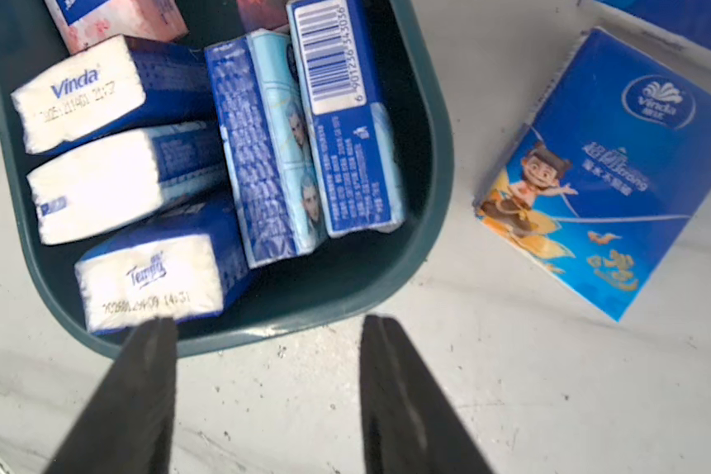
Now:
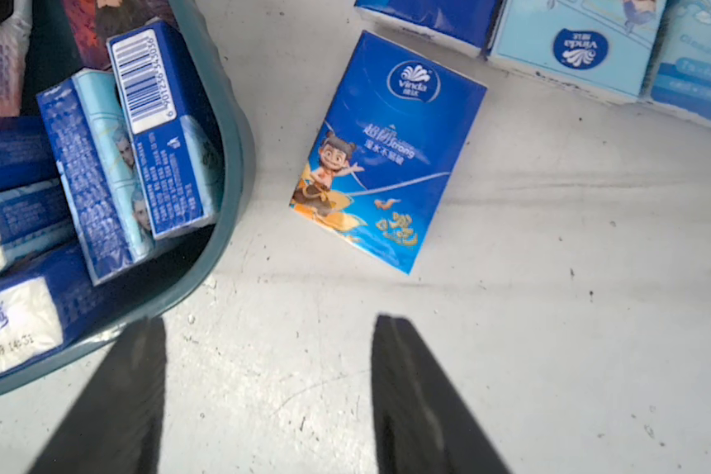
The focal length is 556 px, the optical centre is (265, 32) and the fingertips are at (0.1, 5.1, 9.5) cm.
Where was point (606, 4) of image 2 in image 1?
out of view
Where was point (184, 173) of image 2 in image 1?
[371, 168]
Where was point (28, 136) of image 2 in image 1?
[181, 65]
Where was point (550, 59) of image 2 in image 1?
out of view
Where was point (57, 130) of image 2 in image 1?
[224, 91]
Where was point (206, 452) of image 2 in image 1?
[332, 445]
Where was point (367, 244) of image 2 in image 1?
[571, 279]
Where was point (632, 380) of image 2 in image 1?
out of view
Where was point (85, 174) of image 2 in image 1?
[251, 147]
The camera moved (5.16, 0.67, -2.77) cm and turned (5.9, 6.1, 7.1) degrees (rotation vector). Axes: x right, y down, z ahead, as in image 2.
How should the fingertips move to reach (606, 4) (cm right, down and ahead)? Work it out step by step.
Match in image 1: out of view, so can't triangulate
Depth ≈ 20.2 cm
Right of the camera = (x − centre x) × depth ÷ focal length = (606 − 265) × 20.2 ÷ 556 = 12.4 cm
Down from the camera = (y − centre y) × depth ÷ focal length = (4 − 32) × 20.2 ÷ 556 = -1.0 cm
From the fingertips = (right, down, depth) − fingertips = (12.4, -1.0, 20.2) − (0.1, 5.1, 9.5) = (12.3, -6.1, 10.7) cm
If I closed now, would that point be between the fingertips? no
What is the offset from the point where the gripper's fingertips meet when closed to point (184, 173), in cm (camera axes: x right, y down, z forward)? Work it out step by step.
Match in image 1: (371, 168)
Lens distortion: small
With the camera's turn undone = (371, 168) rotated by (-5.9, -6.1, -7.1) degrees = (333, 217)
Parallax in x = 333 − 184 = 149 px
Pixels from centre = 333 − 265 = 68 px
Depth = (focal length × move right − pixels from centre × move ahead) ÷ parallax = (556 × 5.16 − 68 × (-2.77)) ÷ 149 = (2868.96 − (-188.36)) ÷ 149 = 3057.32 ÷ 149 = 20.5 cm
Right of the camera ≈ -3.0 cm
Down from the camera ≈ 4.8 cm
From the fingertips = (right, down, depth) − fingertips = (-3.0, 4.8, 20.5) − (0.1, 5.1, 9.5) = (-3.1, -0.3, 11.0) cm
If I closed now, would that point be between the fingertips? no
